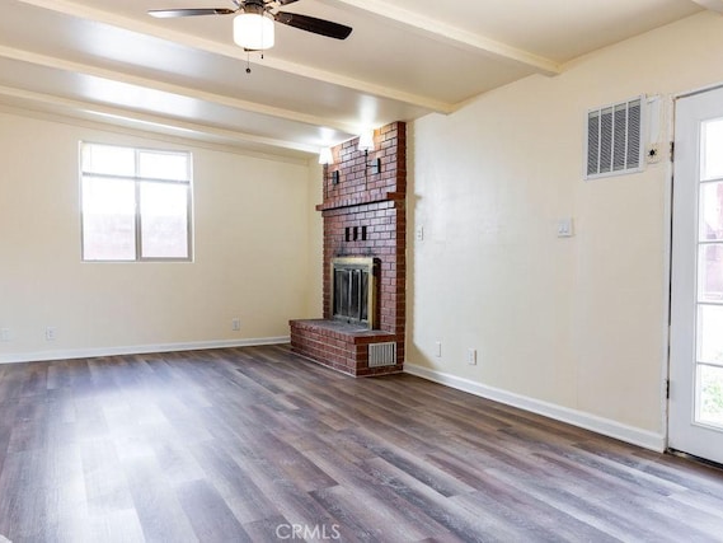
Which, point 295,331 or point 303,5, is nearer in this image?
point 303,5

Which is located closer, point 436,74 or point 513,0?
point 513,0

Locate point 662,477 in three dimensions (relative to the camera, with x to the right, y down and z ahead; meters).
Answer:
(1.59, 1.08, 2.59)

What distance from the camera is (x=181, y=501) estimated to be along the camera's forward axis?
92.2 inches

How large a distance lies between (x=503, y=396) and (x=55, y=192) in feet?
16.7

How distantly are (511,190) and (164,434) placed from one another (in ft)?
10.1

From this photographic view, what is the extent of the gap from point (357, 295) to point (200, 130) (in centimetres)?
255

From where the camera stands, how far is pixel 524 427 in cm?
339

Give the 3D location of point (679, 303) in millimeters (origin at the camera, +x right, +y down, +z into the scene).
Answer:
(1861, 186, 2878)

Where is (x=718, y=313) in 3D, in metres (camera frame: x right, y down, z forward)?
(1.99, 0.23, 2.73)

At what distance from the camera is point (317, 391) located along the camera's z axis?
436cm

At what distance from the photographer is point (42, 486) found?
248 centimetres

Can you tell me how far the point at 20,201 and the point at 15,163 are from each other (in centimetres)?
40

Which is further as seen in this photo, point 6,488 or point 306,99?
point 306,99

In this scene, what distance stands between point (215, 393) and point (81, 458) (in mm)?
1427

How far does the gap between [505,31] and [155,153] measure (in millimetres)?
4544

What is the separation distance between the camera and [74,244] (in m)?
5.67

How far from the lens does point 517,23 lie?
3020mm

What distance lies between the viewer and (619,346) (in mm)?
3186

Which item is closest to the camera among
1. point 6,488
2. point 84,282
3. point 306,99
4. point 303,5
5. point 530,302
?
point 6,488

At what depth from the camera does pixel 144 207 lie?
6.09 meters

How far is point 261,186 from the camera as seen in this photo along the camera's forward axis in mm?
6762

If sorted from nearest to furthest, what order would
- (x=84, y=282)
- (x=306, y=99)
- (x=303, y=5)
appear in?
(x=303, y=5) < (x=306, y=99) < (x=84, y=282)
